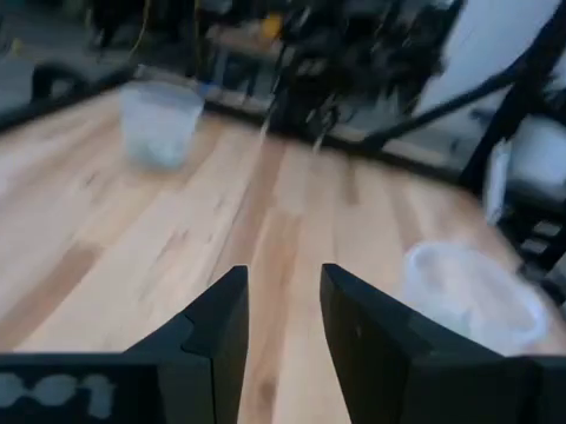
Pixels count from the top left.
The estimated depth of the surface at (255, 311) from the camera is 335 mm.
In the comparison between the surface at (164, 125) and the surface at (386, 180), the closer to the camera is the surface at (164, 125).
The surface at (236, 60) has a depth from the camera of 1926 mm.
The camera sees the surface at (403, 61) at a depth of 574 mm.
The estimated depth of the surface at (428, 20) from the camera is 553 mm.
